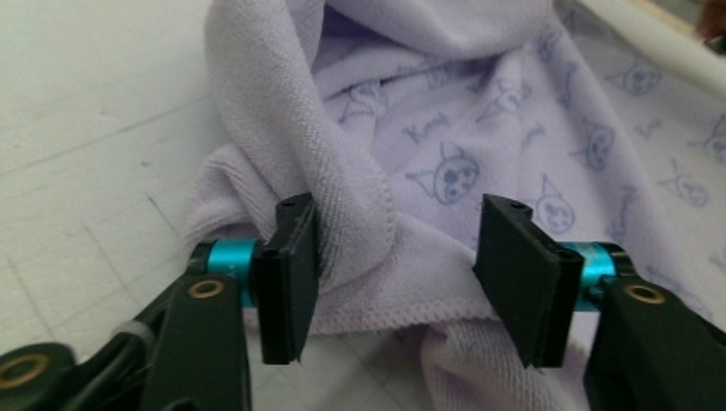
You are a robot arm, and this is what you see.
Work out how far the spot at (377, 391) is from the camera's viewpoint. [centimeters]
11 cm
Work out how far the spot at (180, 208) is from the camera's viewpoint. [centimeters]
12 cm
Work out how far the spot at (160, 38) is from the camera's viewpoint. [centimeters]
17 cm
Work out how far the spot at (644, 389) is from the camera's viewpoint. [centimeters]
5 cm
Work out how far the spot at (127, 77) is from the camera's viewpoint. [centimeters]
15 cm
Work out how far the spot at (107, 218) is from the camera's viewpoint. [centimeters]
12 cm
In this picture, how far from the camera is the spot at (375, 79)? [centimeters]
17 cm
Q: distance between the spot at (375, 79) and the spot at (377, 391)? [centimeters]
13 cm
